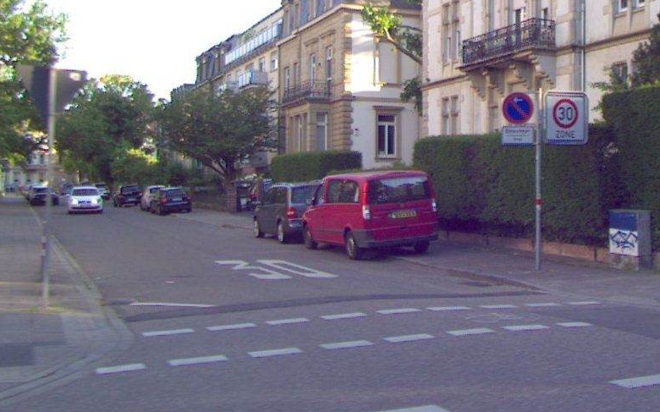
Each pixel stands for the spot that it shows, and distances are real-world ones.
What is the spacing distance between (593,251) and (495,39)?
50.1 feet

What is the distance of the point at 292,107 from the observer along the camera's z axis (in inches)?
1964

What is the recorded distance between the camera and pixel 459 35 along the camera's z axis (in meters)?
33.3

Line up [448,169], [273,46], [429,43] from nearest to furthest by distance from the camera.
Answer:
[448,169] < [429,43] < [273,46]

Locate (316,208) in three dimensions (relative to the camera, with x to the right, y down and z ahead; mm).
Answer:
(-285, 50, 20662)

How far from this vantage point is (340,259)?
1828 cm

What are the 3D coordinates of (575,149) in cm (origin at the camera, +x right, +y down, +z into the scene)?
(468, -103, 1540)

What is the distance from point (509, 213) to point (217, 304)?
8521 mm

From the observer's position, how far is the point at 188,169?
227ft

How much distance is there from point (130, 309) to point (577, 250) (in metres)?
9.21

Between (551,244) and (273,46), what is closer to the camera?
(551,244)

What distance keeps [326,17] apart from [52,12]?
26185 millimetres

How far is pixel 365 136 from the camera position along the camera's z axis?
152 ft

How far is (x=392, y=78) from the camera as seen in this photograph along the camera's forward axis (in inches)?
1846

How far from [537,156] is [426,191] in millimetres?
2862

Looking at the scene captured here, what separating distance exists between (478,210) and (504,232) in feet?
2.58

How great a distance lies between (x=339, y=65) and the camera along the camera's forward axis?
45.7 m

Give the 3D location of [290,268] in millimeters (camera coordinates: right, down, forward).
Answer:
(-710, 1142, 16235)

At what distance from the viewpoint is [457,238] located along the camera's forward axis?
21.1m

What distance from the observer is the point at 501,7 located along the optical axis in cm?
2941

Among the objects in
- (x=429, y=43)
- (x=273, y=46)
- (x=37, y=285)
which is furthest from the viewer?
(x=273, y=46)

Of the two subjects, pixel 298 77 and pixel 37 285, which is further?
pixel 298 77

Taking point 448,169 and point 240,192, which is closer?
point 448,169
